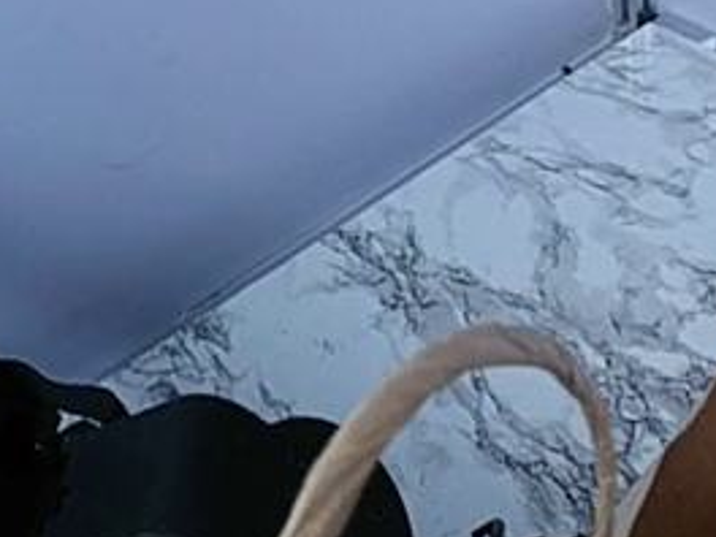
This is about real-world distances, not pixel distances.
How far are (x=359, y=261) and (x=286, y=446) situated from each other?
0.46 m

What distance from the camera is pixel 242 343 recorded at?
61.8 centimetres

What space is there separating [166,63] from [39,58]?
0.288ft

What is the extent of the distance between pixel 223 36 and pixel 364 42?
12.1 centimetres

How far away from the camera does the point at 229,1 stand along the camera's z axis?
0.59 m

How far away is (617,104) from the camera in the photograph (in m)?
0.72

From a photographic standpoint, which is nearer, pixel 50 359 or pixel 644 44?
pixel 50 359

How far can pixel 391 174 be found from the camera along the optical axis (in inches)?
29.52

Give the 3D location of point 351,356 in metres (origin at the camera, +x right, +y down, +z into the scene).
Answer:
(-0.004, 0.056, 0.592)

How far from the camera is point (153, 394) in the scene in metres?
0.60

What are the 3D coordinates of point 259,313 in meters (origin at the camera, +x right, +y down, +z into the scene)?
(-0.068, 0.031, 0.636)

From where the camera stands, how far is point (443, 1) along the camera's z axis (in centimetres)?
70.6

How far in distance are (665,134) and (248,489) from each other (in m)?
0.58

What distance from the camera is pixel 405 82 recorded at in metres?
0.72

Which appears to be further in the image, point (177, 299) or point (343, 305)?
point (177, 299)

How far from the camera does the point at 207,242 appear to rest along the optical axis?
0.68 meters

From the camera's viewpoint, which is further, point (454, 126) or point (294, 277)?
point (454, 126)

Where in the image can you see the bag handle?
(489,343)
